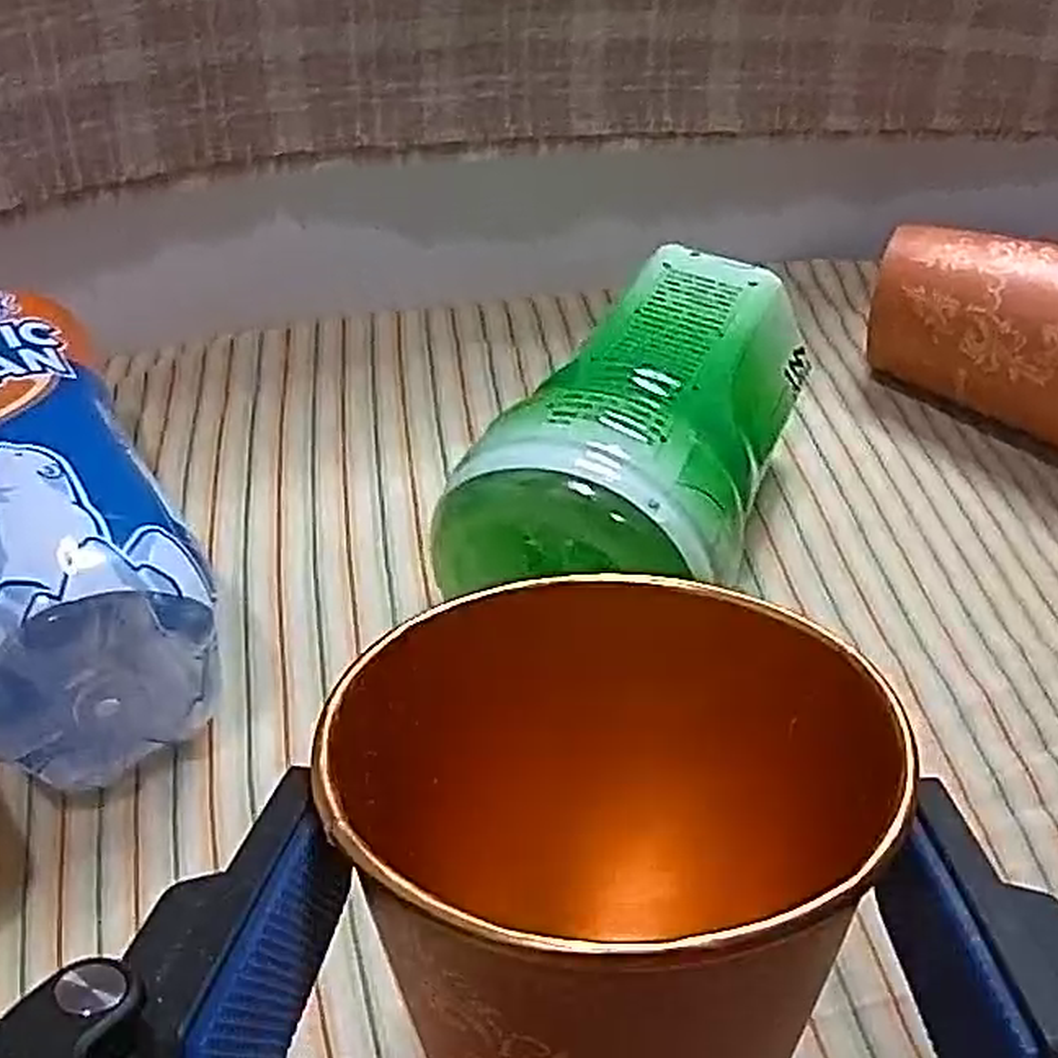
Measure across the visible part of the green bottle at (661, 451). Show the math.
Actual span ≈ 6.1 cm
Endpoints: (515, 402), (758, 484)
Apparent span = √((758 − 515)² + (484 − 402)²) = 256 px
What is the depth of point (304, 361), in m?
0.326
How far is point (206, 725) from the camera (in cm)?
22.3
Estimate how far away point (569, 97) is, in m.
0.312
